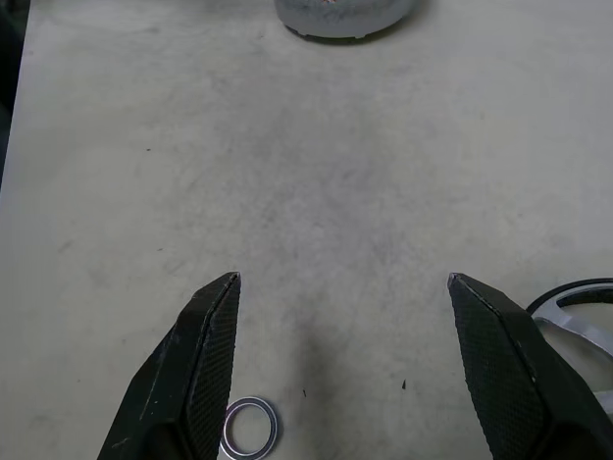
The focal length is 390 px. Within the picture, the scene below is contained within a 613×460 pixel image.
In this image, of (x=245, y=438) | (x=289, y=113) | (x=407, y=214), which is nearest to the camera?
(x=245, y=438)

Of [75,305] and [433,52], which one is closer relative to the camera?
[75,305]

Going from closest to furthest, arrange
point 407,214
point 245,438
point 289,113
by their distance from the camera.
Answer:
1. point 245,438
2. point 407,214
3. point 289,113

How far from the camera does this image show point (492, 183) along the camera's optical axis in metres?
0.16

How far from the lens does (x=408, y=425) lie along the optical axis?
12.0 cm

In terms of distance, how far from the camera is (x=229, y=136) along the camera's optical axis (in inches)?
7.54

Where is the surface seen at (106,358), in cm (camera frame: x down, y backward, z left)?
(4.6, -13.7, 7.1)

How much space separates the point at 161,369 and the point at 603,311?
0.437ft

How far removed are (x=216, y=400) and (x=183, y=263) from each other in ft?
0.28

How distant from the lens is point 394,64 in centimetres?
21.2

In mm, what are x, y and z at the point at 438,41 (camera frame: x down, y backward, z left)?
(-107, -219, -75)

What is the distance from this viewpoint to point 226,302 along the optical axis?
0.09 meters

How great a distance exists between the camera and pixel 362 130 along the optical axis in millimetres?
187

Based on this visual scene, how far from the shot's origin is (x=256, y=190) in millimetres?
171

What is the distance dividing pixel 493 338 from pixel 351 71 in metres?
0.17

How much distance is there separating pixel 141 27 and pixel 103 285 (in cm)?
18.9

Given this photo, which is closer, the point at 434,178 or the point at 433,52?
the point at 434,178

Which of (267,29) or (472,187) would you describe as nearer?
(472,187)

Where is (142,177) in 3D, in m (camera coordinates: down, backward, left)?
(-0.025, -0.182, 0.077)

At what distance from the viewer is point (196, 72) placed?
22.4 centimetres

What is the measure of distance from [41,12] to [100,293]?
0.25 m

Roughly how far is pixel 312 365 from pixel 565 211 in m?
0.12

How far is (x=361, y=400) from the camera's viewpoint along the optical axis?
0.12 metres
